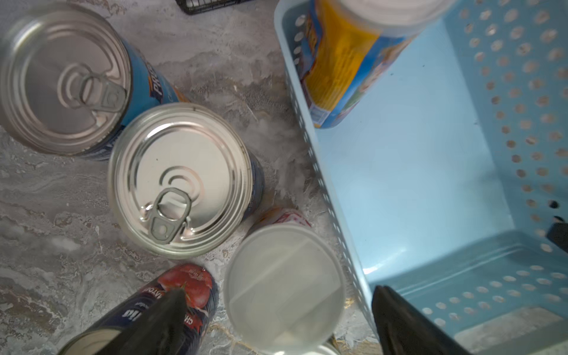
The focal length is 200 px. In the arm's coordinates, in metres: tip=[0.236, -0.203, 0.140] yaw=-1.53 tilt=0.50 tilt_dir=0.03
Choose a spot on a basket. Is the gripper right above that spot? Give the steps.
Basket: at (440, 166)
Spot straight below the gripper: (279, 286)
Error right in the picture ≈ 0.183 m
Error up in the picture ≈ 0.070 m
Picture right, in the arm's axes = (cos(yaw), sin(yaw)) = (cos(-1.53), sin(-1.53)) = (0.041, -0.999)
Picture up, in the arm's axes = (-sin(yaw), cos(yaw)) = (0.999, 0.041)
Move = error right · picture right + error up · picture up = 0.183 · (0.041, -0.999) + 0.070 · (0.999, 0.041) = (0.077, -0.180) m
Target = tip + move = (0.236, -0.203) + (0.077, -0.180) = (0.313, -0.383) m
Distance to move = √(0.077² + (-0.180)²) = 0.196 m
Lined up (within 0.02 m)? 0.196 ≥ 0.02, so no
